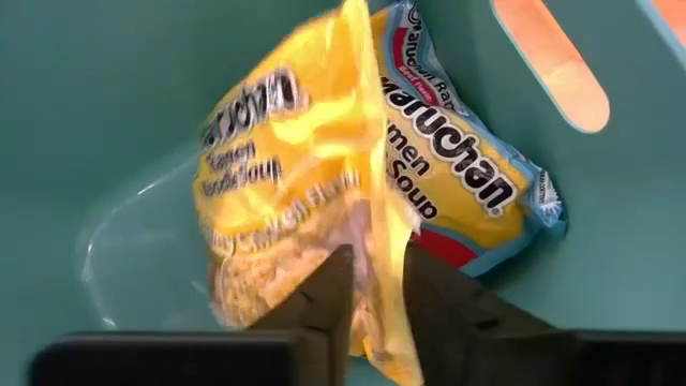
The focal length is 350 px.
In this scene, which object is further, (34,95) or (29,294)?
(29,294)

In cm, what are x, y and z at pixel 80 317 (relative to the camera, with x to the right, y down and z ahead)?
(-15.3, 7.0, 19.8)

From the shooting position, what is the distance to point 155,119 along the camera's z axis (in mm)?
176

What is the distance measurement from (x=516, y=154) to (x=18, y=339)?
24.5 cm

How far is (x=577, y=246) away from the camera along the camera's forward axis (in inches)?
5.20

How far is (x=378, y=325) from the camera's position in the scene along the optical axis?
0.106m

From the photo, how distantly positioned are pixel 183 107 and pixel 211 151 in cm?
3.1

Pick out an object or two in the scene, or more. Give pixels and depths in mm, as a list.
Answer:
- yellow wrapper [377,229]: 106 mm
- yellow Maruchan ramen packet [291,161]: 132 mm

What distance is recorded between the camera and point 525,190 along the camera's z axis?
135 millimetres

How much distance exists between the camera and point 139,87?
154 millimetres

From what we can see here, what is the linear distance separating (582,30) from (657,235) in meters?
0.062

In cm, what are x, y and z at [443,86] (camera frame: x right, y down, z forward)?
(4.6, -5.2, 16.3)

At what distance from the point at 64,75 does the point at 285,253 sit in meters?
0.110

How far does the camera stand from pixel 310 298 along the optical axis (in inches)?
2.72

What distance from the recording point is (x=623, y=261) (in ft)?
0.359

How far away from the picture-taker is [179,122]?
186 millimetres

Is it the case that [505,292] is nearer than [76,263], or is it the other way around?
[505,292]

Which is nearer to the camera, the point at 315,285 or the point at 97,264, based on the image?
the point at 315,285
